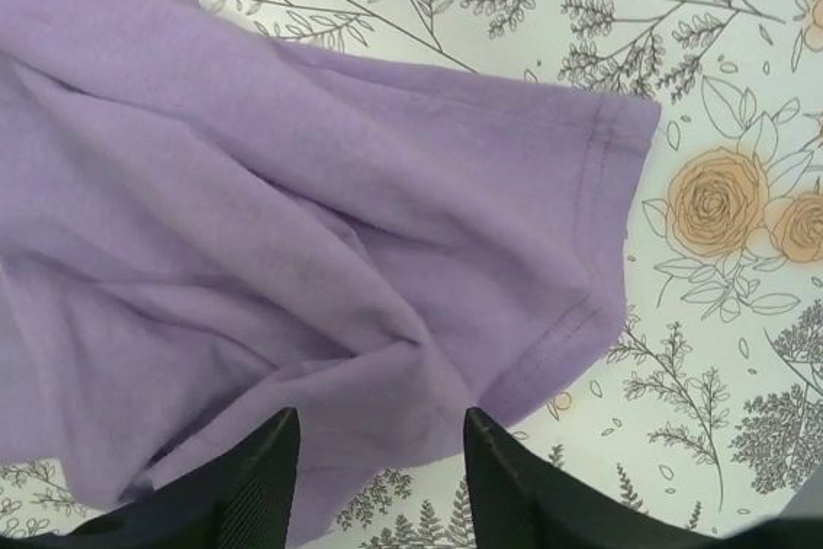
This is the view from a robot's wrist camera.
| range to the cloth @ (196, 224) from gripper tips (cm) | 8 |
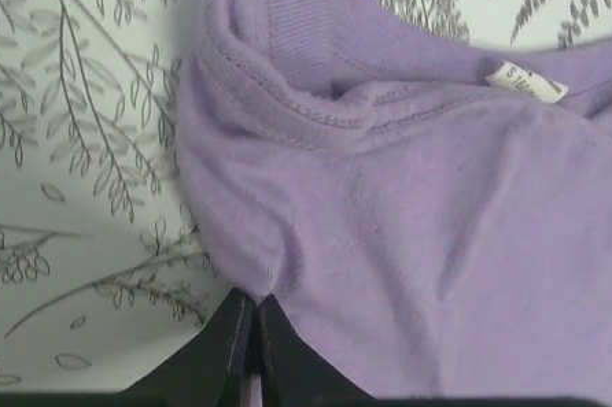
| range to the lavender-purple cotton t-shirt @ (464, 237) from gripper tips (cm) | 7 |
